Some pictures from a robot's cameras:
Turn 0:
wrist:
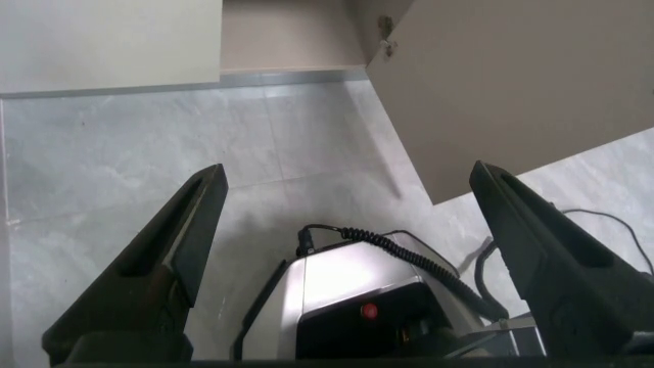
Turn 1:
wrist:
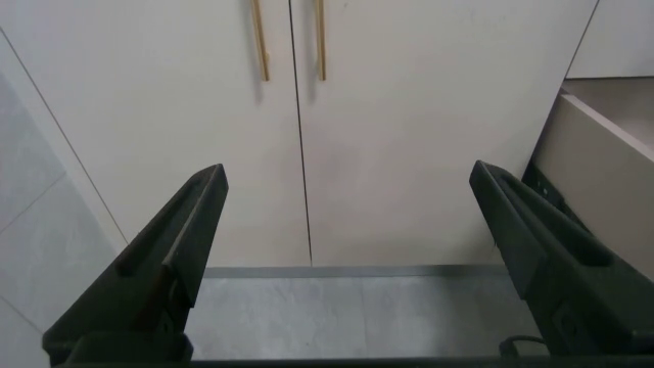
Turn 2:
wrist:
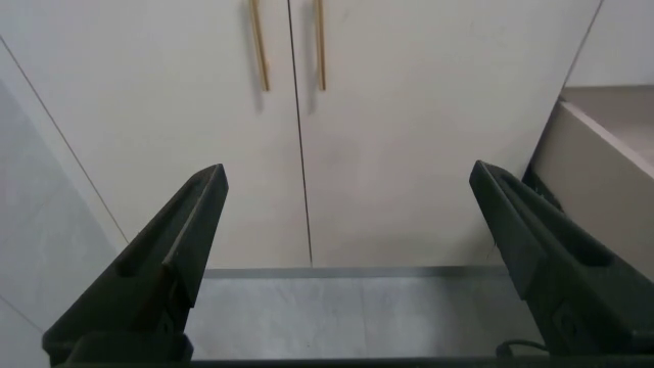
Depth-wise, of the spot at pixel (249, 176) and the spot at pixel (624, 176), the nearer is the spot at pixel (624, 176).
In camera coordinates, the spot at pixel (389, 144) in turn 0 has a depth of 0.964 meters.
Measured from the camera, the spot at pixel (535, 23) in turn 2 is 0.427 meters away.
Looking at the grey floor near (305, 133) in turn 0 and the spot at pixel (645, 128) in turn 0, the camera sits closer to the spot at pixel (645, 128) in turn 0.
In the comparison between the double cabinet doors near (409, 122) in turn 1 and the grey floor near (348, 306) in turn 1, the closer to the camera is the double cabinet doors.
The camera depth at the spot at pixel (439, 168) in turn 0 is 0.749 meters.
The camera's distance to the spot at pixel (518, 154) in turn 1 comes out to 0.558 meters.
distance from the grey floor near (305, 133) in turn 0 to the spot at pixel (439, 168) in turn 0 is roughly 0.352 meters
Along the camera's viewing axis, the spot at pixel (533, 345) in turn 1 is 0.703 meters out.
